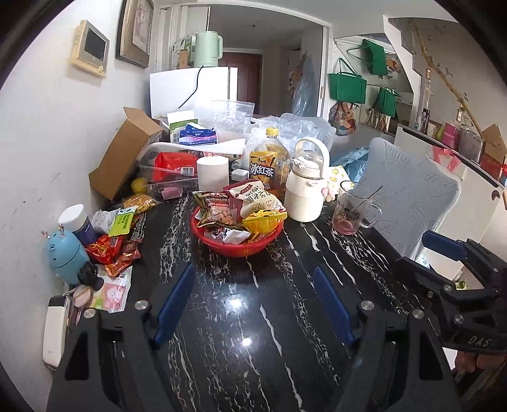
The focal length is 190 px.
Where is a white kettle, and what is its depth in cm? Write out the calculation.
Location: (307, 179)
Edges: (288, 176), (327, 184)
Span in pixels = sqrt((327 - 288)^2 + (184 - 176)^2) = 40 px
Real span: about 8.8 cm
Distance from the camera = focal length * real span / span in pixels = 190 * 8.8 / 40 = 41.8 cm
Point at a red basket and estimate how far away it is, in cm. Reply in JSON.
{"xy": [231, 251], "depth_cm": 32.7}
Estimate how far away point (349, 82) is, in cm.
148.6
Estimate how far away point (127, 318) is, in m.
0.062
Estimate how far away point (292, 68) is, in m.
2.342
